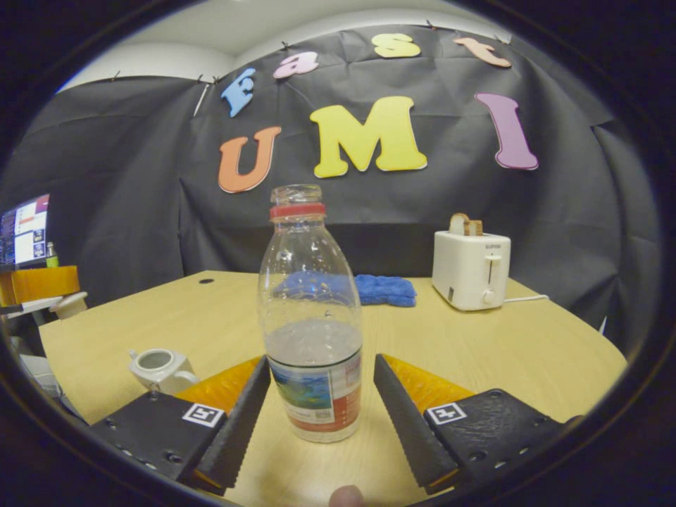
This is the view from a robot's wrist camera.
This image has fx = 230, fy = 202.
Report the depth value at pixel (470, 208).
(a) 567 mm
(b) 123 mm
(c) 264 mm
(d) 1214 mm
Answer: a
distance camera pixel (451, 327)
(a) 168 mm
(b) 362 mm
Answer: b
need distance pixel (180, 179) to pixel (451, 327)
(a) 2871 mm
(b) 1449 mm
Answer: b
